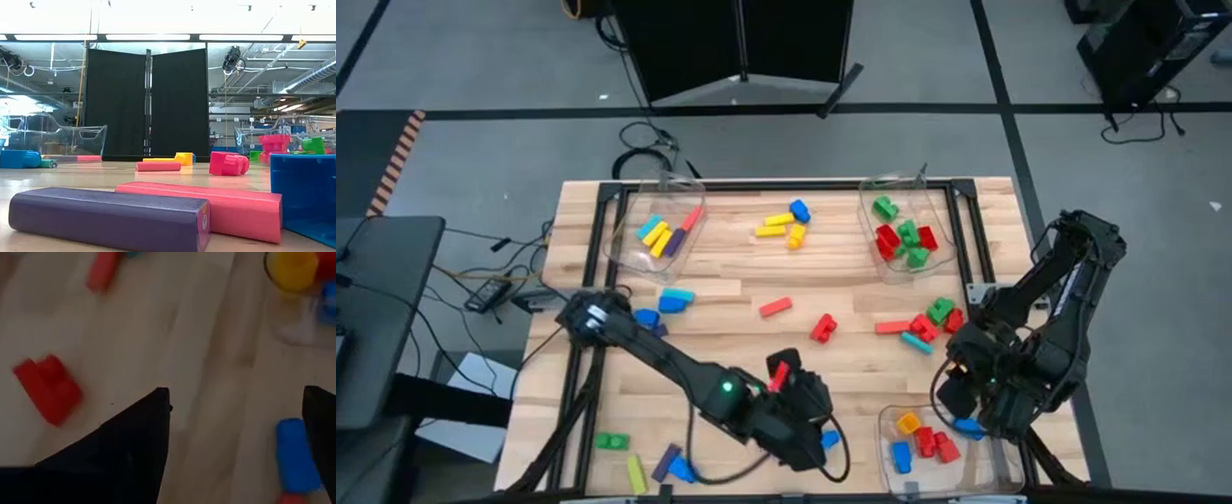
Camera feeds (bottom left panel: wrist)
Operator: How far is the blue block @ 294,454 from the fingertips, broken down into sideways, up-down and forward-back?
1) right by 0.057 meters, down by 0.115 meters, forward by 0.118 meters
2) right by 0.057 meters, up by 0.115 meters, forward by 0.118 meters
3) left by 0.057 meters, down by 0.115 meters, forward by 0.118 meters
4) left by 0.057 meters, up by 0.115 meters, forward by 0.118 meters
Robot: 1) right by 0.057 meters, down by 0.115 meters, forward by 0.118 meters
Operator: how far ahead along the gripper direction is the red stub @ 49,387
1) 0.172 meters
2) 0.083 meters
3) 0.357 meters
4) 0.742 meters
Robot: 1) 0.172 meters
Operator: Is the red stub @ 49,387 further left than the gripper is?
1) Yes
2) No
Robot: 1) Yes
